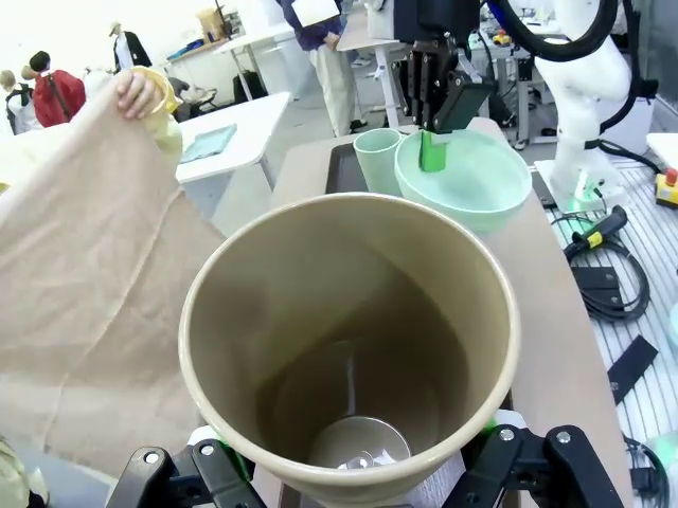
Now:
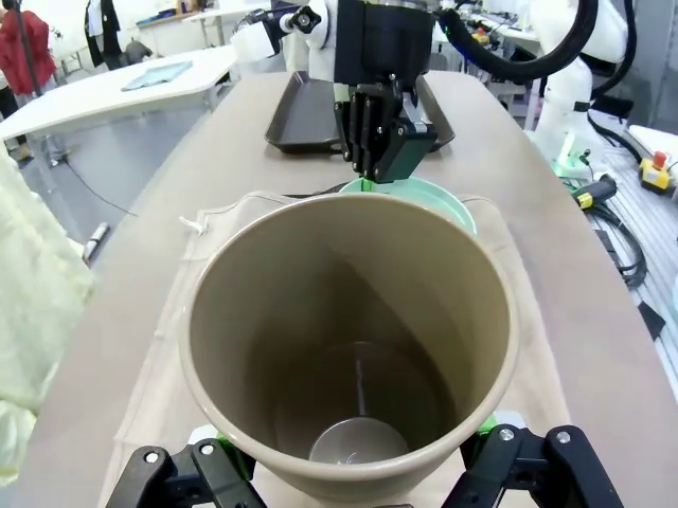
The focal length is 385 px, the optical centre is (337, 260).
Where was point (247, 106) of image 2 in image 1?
[297, 191]
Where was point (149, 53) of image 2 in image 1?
[186, 87]
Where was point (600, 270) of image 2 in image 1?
[579, 338]
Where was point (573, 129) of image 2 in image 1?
[586, 166]
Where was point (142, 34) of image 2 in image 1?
[175, 68]
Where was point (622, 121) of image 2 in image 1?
[650, 101]
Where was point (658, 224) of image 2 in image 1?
[668, 245]
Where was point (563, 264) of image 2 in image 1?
[548, 337]
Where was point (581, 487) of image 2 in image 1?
on the gripper
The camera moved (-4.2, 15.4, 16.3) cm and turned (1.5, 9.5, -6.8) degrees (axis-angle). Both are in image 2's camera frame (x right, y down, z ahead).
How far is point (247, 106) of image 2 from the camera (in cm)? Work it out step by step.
In image 1: (297, 191)
Lens distortion: too large to triangulate
Depth ≈ 72.5 cm
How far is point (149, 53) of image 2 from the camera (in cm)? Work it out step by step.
In image 1: (186, 87)
Lens distortion: too large to triangulate
Depth ≈ 318.7 cm
